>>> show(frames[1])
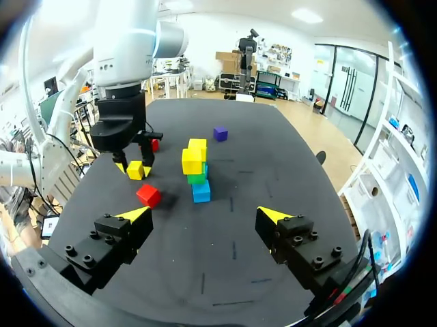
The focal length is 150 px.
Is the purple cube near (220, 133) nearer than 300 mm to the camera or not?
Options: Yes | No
No
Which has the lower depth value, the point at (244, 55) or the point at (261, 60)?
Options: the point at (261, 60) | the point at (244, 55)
the point at (244, 55)
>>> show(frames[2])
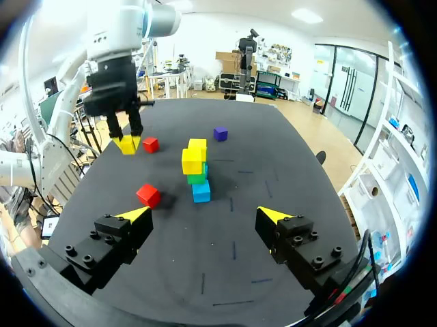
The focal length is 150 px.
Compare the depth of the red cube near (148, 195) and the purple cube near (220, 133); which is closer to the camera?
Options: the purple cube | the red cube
the red cube
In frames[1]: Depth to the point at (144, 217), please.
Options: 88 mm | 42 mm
88 mm
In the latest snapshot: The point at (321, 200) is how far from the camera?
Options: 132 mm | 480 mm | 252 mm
252 mm
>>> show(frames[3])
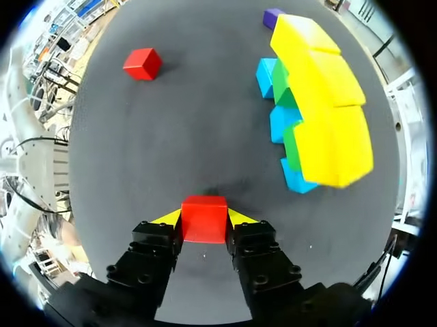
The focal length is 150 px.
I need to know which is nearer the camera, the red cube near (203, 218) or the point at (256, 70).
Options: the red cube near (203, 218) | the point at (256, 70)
the red cube near (203, 218)
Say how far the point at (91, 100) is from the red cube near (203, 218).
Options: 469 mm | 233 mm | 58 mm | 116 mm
233 mm
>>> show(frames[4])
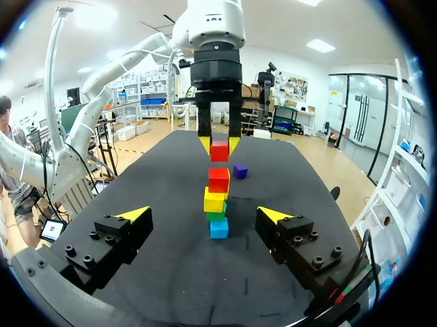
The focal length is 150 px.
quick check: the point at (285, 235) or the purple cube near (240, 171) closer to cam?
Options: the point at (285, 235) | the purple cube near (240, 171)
the point at (285, 235)
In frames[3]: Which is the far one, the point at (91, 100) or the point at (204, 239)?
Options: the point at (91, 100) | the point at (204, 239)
the point at (91, 100)
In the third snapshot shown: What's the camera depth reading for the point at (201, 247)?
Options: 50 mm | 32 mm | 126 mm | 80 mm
126 mm
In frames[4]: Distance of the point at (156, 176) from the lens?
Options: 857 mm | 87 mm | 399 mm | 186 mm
399 mm
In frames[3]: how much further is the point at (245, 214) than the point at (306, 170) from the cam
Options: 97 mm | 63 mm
63 mm
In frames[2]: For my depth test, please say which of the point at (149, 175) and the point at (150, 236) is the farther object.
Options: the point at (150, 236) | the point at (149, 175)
the point at (149, 175)
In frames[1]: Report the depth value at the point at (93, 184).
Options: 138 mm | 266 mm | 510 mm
266 mm
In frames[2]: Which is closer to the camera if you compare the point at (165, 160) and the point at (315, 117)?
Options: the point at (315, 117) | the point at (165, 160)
the point at (165, 160)
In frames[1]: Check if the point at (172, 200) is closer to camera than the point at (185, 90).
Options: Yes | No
Yes
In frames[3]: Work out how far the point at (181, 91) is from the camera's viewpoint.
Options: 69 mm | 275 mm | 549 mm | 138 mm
138 mm
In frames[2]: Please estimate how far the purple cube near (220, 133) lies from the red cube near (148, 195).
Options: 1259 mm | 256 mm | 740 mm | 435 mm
256 mm
